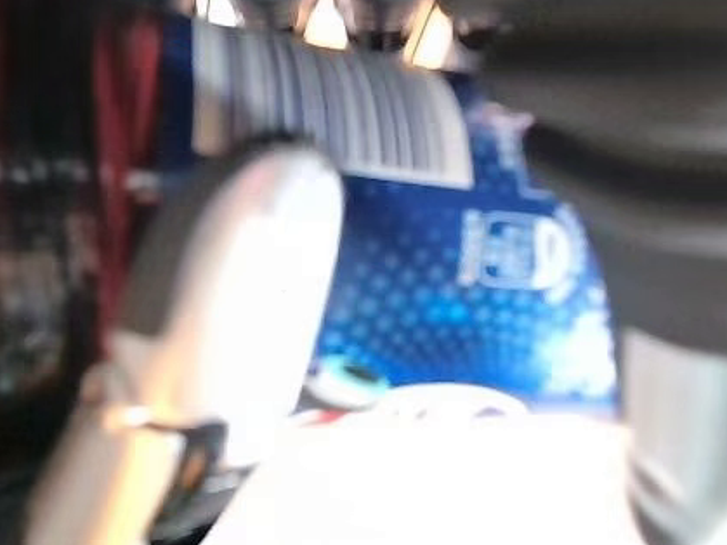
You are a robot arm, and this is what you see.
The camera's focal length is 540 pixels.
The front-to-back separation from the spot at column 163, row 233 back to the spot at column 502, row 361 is 2.0 cm.
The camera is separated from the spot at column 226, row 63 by 7.7 cm.
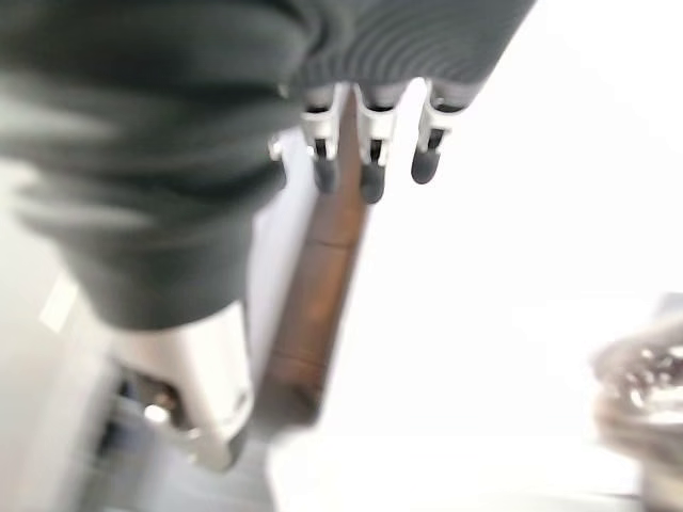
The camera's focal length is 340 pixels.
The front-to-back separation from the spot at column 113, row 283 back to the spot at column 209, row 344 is 4.2 cm.
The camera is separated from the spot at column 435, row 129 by 14.9 cm.
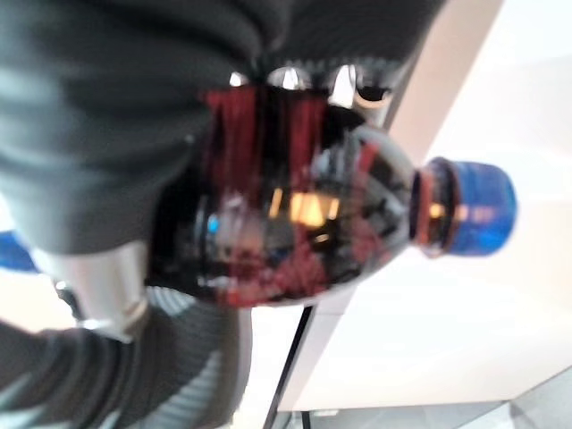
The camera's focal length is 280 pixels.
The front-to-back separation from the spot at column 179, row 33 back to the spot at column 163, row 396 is 6.2 cm.
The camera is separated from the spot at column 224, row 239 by 8.5 cm.
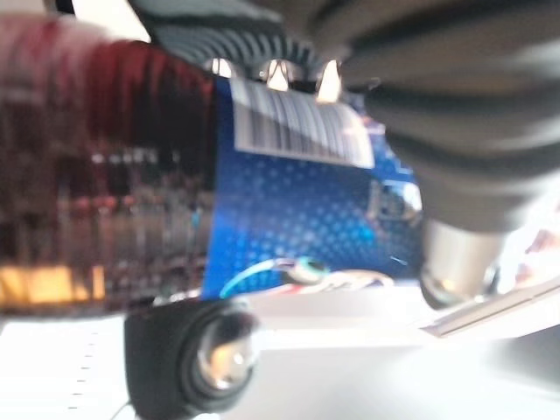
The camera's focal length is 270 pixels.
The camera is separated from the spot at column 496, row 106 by 5.0 cm.
